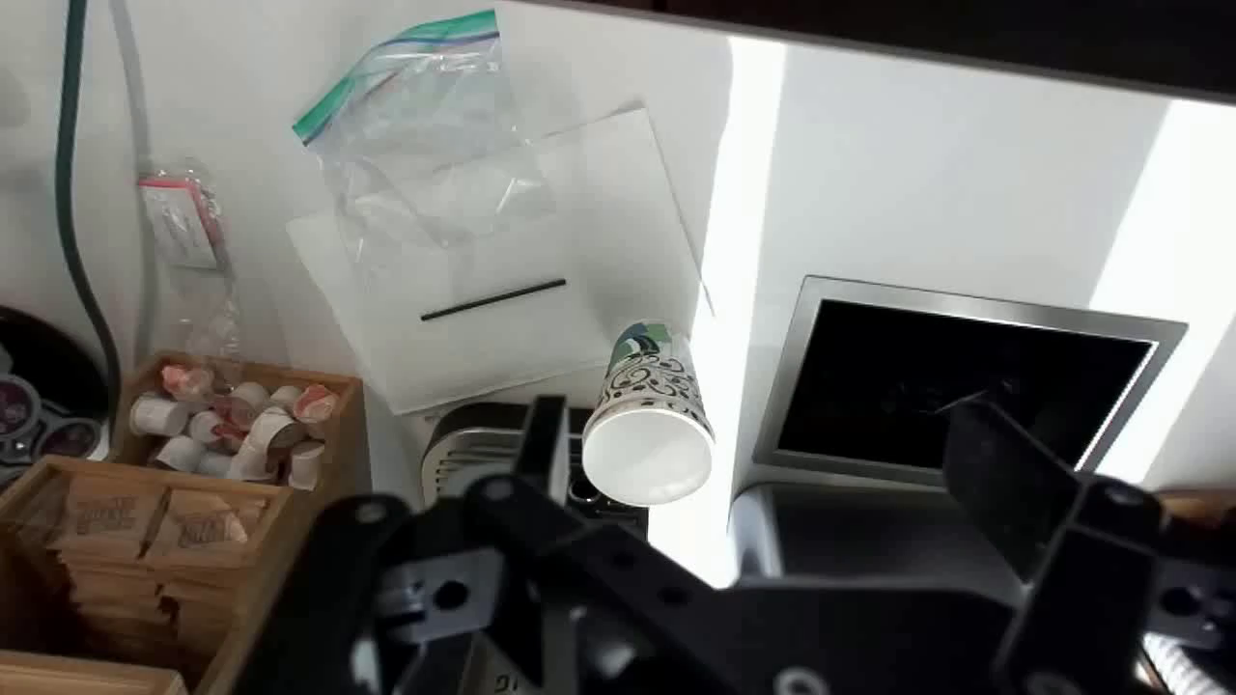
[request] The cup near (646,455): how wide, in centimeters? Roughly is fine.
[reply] 7
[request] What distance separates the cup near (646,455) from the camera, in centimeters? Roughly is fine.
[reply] 44
